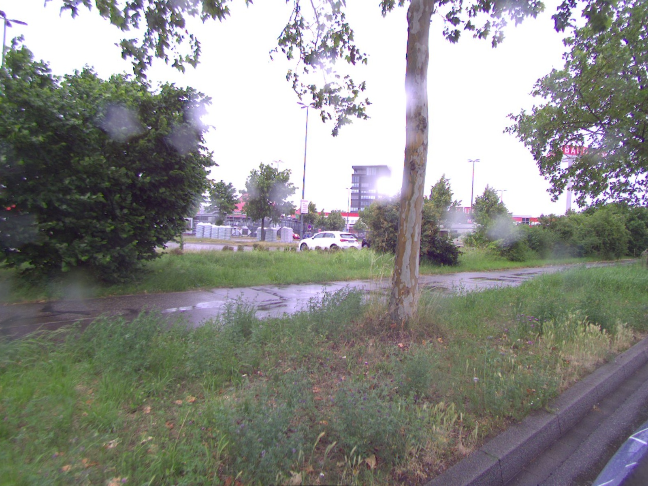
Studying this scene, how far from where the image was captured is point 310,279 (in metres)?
11.9

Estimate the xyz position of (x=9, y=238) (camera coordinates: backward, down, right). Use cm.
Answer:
(-846, -9, -668)

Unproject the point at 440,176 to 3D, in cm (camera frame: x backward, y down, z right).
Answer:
(-3315, -529, 954)

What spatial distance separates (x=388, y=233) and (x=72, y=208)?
42.0ft

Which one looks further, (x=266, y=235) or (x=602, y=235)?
(x=266, y=235)

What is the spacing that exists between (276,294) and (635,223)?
4082 cm

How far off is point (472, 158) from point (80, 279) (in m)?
57.5

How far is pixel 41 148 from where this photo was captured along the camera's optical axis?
312 inches

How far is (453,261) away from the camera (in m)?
18.8

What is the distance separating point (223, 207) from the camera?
5673 cm

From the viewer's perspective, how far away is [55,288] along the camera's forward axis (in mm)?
8099

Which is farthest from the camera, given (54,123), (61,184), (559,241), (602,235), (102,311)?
(602,235)

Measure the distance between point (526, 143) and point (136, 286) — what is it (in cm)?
1365

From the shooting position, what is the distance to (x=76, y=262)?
29.6 ft

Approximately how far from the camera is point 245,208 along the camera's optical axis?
35812 mm

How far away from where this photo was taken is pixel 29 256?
8.45 metres

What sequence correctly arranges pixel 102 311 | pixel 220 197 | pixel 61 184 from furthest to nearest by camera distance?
pixel 220 197
pixel 61 184
pixel 102 311

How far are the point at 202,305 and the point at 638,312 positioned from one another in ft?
26.4

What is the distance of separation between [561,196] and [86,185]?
17869 mm

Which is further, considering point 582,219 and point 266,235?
point 266,235

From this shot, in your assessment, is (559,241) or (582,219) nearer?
(559,241)

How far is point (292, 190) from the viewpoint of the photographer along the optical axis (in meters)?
36.6

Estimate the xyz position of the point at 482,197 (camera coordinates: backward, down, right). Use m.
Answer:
(-38.20, -4.20, 14.98)
